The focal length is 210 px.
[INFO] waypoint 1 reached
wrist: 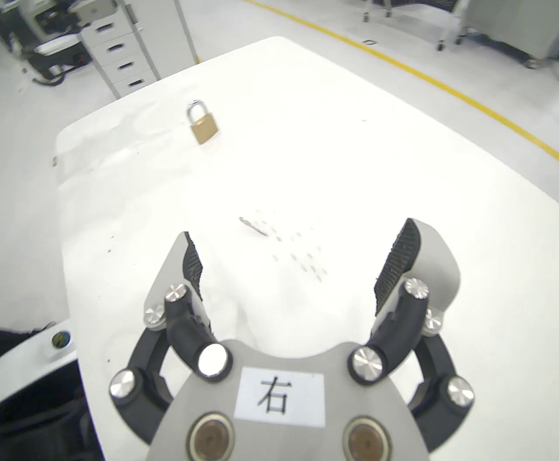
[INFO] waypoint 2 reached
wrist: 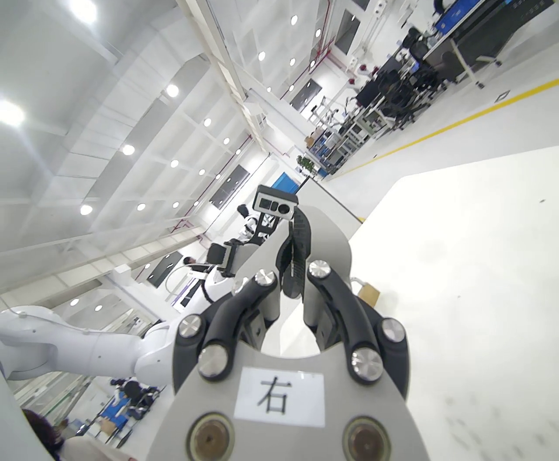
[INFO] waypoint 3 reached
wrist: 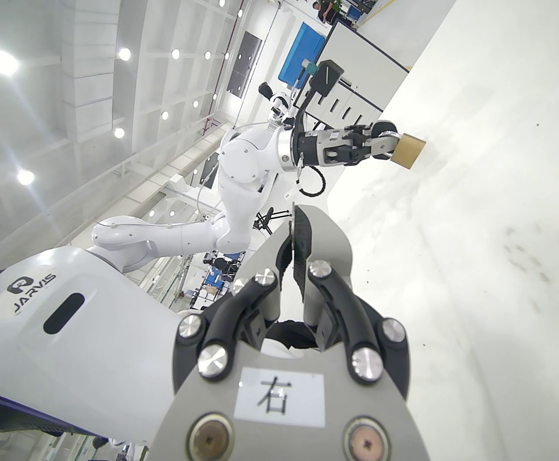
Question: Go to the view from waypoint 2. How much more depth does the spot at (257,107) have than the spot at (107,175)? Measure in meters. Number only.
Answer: 1.458

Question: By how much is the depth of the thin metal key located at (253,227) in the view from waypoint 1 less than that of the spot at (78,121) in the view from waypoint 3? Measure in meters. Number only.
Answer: 2.570

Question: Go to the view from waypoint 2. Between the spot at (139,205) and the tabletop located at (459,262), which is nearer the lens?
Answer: tabletop located at (459,262)

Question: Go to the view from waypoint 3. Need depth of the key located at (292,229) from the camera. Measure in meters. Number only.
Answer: 0.115

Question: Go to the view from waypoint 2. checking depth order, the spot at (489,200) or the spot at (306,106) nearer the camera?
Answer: spot at (489,200)

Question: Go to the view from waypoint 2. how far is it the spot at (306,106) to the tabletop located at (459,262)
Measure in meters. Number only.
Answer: 7.010

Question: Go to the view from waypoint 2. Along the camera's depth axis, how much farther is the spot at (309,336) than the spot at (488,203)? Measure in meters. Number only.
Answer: 0.185

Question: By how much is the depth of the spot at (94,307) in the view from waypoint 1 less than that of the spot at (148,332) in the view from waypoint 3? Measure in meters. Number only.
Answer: 0.107

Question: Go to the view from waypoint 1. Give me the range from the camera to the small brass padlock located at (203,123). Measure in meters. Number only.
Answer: 0.343

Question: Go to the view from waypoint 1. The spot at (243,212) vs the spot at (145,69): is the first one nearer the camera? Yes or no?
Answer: yes

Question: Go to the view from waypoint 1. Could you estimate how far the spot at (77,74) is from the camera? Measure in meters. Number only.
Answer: 2.254

